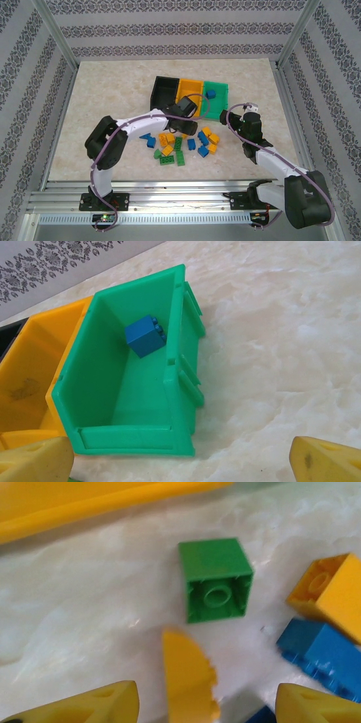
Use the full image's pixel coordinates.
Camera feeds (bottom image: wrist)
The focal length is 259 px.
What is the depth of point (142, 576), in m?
0.139
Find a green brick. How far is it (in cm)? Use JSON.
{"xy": [216, 579], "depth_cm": 12.3}
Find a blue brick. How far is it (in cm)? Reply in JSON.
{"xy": [344, 664], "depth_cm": 12.4}
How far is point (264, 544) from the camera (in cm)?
15.0
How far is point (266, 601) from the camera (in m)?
0.151
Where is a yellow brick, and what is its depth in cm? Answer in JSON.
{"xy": [347, 599], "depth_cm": 12.4}
